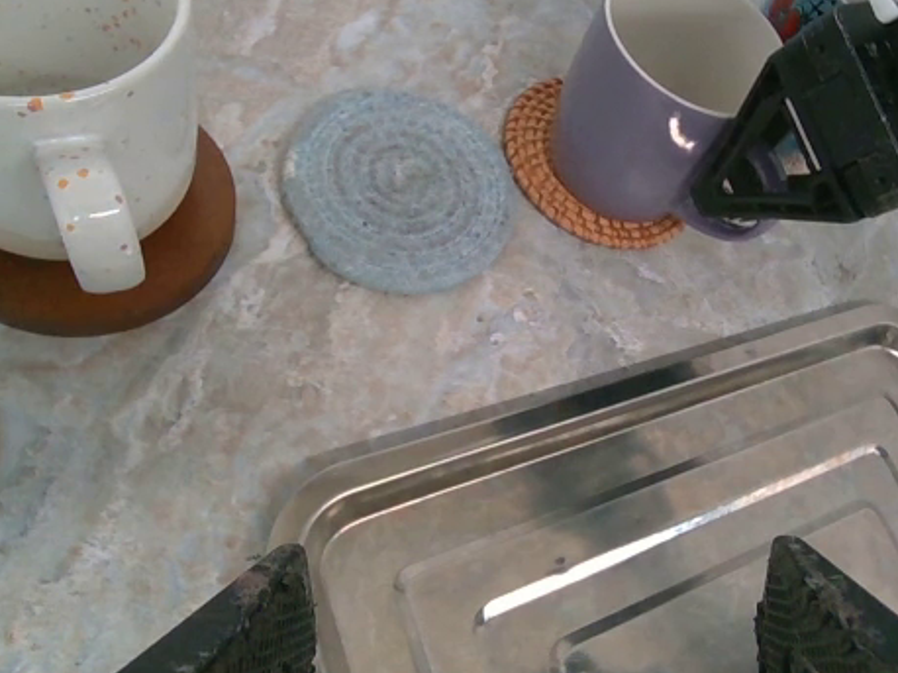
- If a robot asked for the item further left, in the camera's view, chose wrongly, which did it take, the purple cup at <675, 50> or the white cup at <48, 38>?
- the purple cup
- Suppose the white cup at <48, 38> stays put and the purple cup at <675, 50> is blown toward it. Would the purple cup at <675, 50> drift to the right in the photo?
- no
